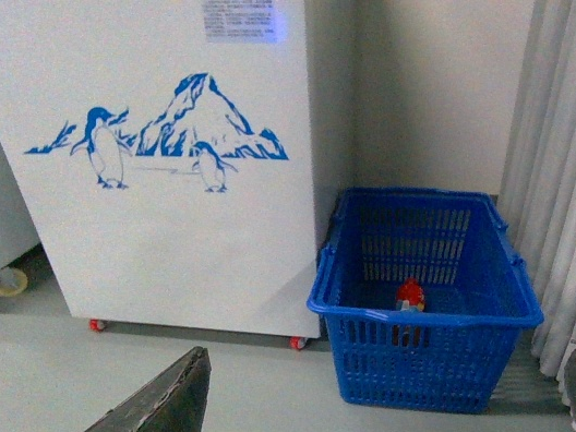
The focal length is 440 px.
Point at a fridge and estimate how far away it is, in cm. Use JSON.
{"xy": [177, 133], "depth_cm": 65.8}
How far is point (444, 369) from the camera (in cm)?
72.5
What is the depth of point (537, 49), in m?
0.86
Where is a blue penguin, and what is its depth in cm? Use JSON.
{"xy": [102, 144], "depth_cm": 67.6}
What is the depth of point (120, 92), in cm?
63.0
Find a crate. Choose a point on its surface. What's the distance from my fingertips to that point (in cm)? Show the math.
Where the fingertips would meet: pixel (382, 364), depth ≈ 10.0 cm
Crate: pixel (439, 359), depth ≈ 71.3 cm
Ahead = object depth - fingertip depth = 71.3 - 10.0 = 61.3 cm
Right of the fingertips ≈ 14.1 cm
Down from the fingertips ≈ 12.9 cm
Straight-line distance = sqrt(ahead^2 + right^2 + down^2) = sqrt(61.3^2 + 14.1^2 + 12.9^2) = 64.2 cm
